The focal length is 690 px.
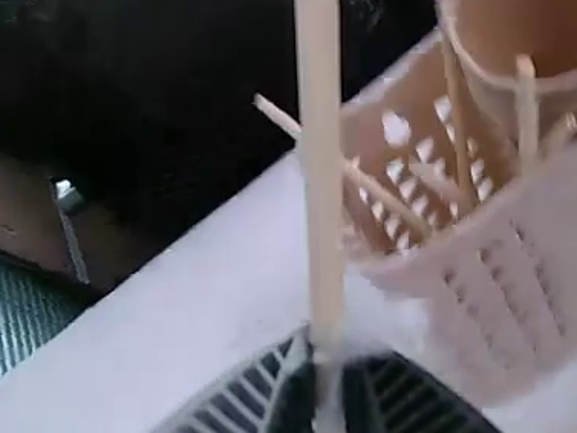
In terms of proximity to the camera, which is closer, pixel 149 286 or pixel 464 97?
pixel 464 97

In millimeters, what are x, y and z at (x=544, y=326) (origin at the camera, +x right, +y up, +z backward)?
(110, -48, -294)

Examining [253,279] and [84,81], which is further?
[84,81]

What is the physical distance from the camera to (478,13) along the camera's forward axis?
0.797 ft

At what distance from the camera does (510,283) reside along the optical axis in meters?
0.256

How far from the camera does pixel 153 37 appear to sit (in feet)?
1.877

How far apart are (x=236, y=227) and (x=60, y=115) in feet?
0.813

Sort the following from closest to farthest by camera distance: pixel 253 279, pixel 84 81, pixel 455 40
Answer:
pixel 455 40 → pixel 253 279 → pixel 84 81

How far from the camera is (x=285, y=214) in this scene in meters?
0.442

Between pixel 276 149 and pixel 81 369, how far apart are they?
11.89 inches

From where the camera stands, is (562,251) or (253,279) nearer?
(562,251)

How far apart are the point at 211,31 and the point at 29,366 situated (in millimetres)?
293

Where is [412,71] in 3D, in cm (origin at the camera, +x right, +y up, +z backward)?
(4.8, 5.6, -26.5)

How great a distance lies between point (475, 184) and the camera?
0.898ft

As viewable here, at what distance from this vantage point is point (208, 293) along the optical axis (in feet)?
1.449

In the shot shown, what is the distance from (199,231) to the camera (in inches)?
18.32

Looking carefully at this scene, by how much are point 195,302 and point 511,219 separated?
0.850ft

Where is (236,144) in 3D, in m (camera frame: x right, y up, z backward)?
(-0.050, 0.069, -0.673)

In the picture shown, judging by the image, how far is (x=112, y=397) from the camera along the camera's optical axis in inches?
17.18

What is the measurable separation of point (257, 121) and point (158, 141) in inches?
3.68

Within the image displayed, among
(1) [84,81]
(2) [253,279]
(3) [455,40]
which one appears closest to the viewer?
(3) [455,40]

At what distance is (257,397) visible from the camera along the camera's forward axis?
0.372 feet

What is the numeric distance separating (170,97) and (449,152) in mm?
381
